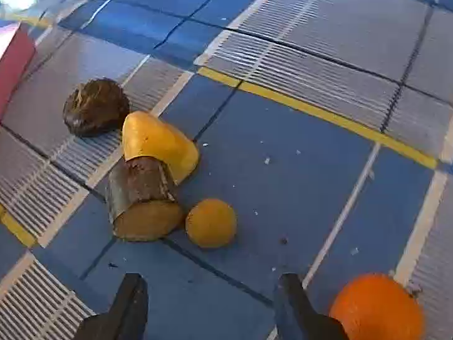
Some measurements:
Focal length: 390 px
Is the small yellow-brown round fruit at 212,219 over 1 cm across? -> Yes
Considering the location of the small yellow-brown round fruit at 212,219, what displacement along the camera's left/right, up/down and forward/back would the orange at 380,318 need to reach it? I need it in cm. -> 6.1 cm to the left, then 3.2 cm up, then 5.2 cm forward
